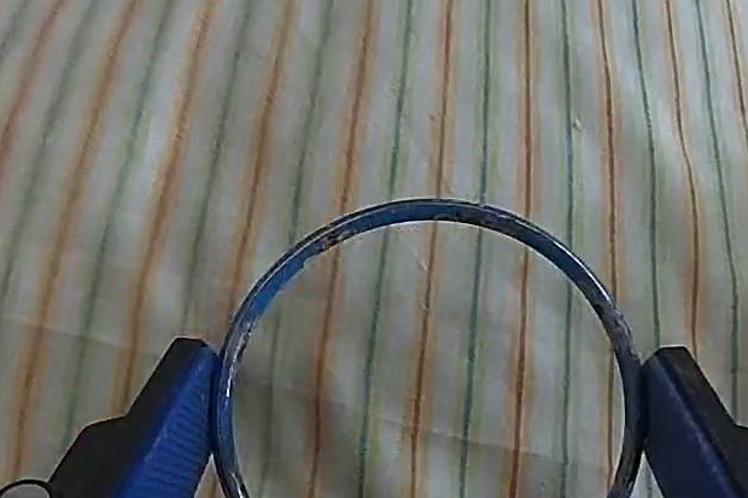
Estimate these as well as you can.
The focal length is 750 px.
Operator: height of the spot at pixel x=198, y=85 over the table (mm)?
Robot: 0 mm
